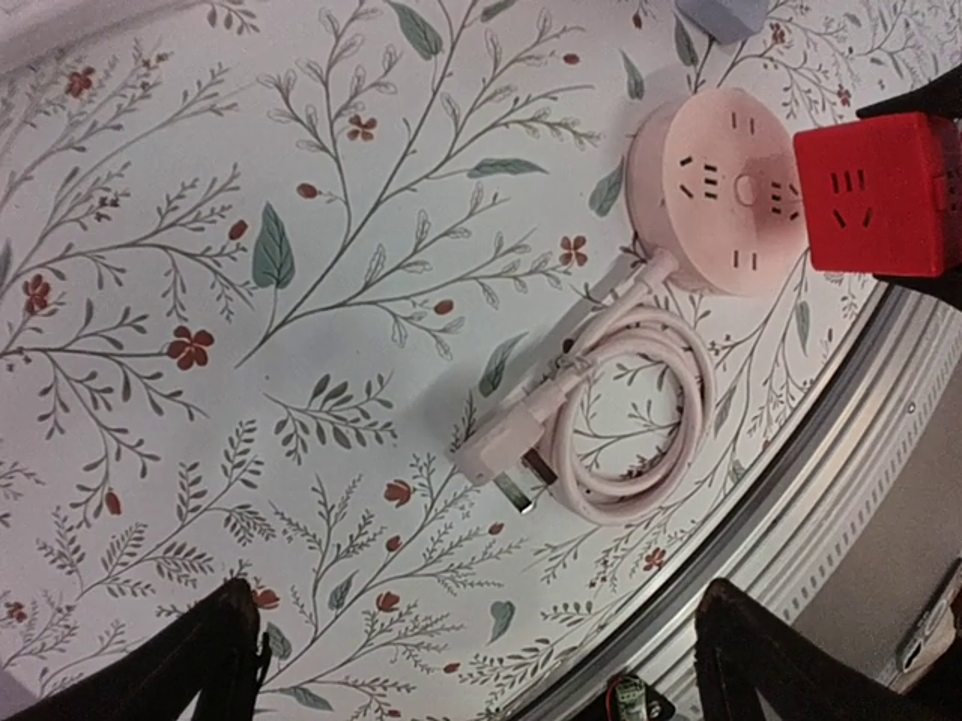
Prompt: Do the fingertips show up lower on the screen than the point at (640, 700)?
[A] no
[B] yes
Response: [A] no

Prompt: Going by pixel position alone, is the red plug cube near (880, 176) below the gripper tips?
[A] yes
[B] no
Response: [B] no

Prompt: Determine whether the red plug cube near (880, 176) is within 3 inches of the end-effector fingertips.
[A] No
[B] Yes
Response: [A] No

